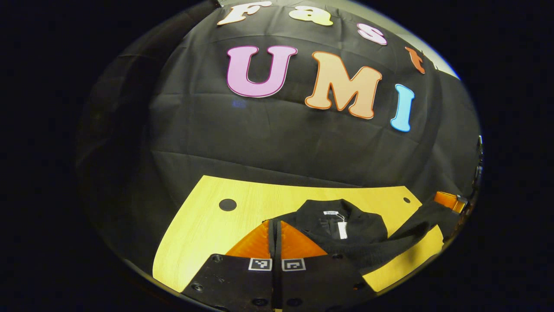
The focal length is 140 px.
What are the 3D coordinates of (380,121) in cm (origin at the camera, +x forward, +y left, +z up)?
(49.1, -48.7, 19.1)

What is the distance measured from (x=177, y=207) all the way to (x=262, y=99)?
38.82 inches

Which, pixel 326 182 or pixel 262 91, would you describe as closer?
pixel 262 91

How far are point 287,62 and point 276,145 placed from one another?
421 mm

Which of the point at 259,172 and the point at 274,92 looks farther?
the point at 259,172

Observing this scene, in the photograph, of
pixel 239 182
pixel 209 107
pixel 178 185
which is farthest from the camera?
pixel 178 185

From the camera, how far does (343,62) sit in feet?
1.293

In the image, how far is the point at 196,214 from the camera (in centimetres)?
29.5

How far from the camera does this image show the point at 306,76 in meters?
0.460

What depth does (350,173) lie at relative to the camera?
655 millimetres

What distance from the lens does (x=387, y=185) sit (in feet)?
1.967

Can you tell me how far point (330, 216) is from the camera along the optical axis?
0.340 m

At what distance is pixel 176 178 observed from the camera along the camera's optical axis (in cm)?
66.0

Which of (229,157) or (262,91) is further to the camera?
(229,157)

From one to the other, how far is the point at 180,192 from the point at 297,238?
0.893m

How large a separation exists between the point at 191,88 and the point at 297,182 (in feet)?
2.545

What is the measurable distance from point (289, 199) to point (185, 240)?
339 mm

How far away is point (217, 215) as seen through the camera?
0.313 meters

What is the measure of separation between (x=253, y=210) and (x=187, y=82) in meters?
0.727

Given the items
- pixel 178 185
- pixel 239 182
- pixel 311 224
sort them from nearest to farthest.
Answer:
pixel 311 224 < pixel 239 182 < pixel 178 185

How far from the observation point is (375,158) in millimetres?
594

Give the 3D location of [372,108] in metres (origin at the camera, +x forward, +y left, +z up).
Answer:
(0.470, -0.426, 0.248)

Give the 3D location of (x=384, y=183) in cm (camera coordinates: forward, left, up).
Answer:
(60.8, -62.7, -17.3)
